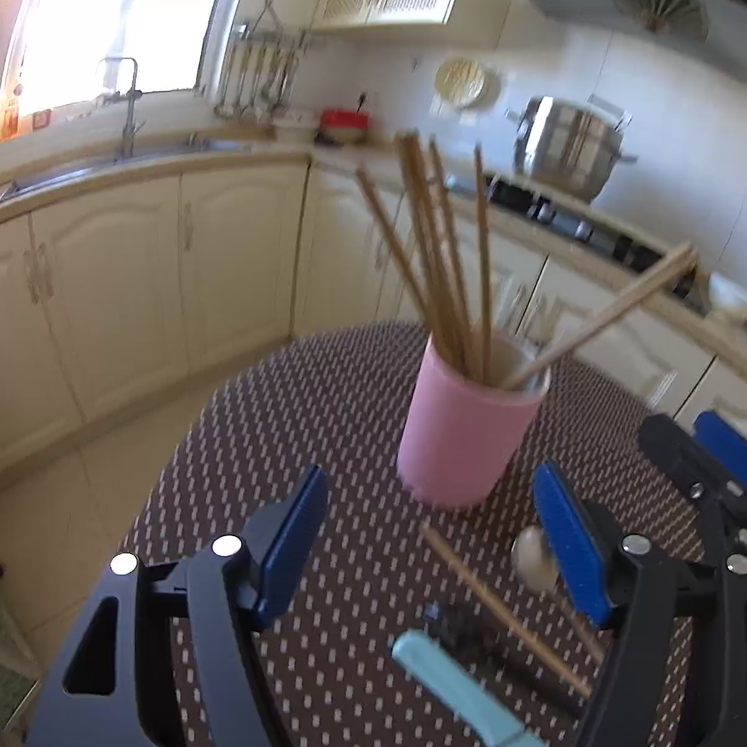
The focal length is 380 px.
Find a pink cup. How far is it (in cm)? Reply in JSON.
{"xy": [464, 435], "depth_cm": 22.6}
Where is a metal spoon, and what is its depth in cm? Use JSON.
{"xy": [535, 556], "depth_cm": 23.3}
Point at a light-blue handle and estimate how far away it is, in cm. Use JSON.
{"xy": [457, 695], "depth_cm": 15.3}
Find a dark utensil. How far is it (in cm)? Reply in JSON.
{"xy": [476, 633], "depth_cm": 19.1}
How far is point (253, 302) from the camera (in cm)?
117.2
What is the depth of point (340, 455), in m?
0.28
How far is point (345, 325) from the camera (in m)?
1.20
